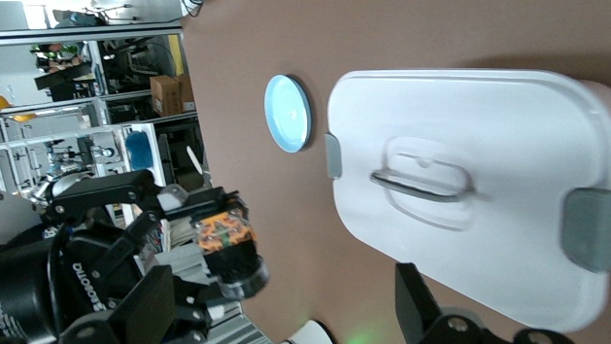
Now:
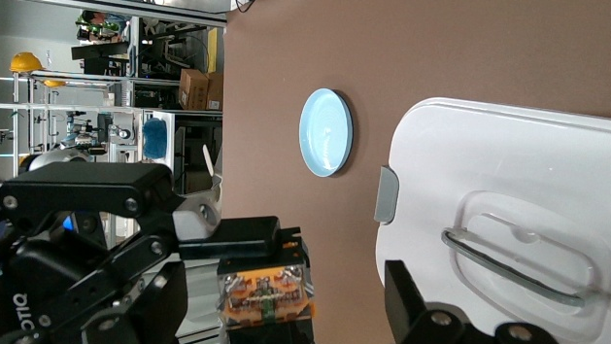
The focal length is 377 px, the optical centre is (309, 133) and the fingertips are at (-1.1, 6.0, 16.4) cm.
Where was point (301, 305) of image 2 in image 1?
[243, 232]
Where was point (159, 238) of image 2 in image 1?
[153, 212]
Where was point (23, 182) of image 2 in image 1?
[63, 196]
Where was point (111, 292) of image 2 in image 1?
[131, 249]
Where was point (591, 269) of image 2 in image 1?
[464, 176]
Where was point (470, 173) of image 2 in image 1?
[384, 125]
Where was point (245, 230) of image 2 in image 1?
[202, 197]
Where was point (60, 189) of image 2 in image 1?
[87, 195]
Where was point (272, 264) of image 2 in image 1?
[220, 212]
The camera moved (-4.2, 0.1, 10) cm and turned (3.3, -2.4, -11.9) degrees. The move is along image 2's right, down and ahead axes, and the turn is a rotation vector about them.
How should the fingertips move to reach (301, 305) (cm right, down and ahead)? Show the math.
Same point in image 1: (243, 232)
Lens distortion: small
Without the rotation = (243, 232) rotated by (-3.3, 2.4, 11.9) degrees = (237, 240)
Disparity in y = 240 - 305 = -65 px
Pixels from centre = 240 - 133 = 107 px
Depth = (focal length * move down - pixels from centre * move ahead) / disparity = (377 * 0.1 - 107 * 10) / (-65) = (37.7 - 1070) / (-65) = -1032.3 / (-65) = 15.9 cm
Right of the camera = (x - centre x) * depth / focal length = (301 - 309) * 15.9 / 377 = -0.3 cm
Down from the camera = (y - centre y) * depth / focal length = (305 - 133) * 15.9 / 377 = 7.3 cm
From the fingertips = (right, down, depth) - fingertips = (-0.3, 7.3, 15.9) - (-1.1, 6.0, 16.4) = (0.8, 1.3, -0.5) cm
Would closing now pinch that exact spot? maybe
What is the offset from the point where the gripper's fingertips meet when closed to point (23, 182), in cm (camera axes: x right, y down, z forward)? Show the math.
Same point in image 1: (63, 196)
Lens distortion: small
Without the rotation = (63, 196) rotated by (-3.3, 2.4, 11.9) degrees = (73, 167)
Disparity in x = 73 - 23 = 50 px
Pixels from centre = 73 - 309 = -236 px
Depth = (focal length * move right - pixels from centre * move ahead) / disparity = (377 * (-4.2) - (-236) * 10) / 50 = (-1583.4 - (-2360)) / 50 = 776.6 / 50 = 15.5 cm
Right of the camera ~ -11.9 cm
Down from the camera ~ 2.0 cm
From the fingertips = (right, down, depth) - fingertips = (-11.9, 2.0, 15.5) - (-1.1, 6.0, 16.4) = (-10.8, -4.0, -0.9) cm
Would closing now pinch that exact spot? no
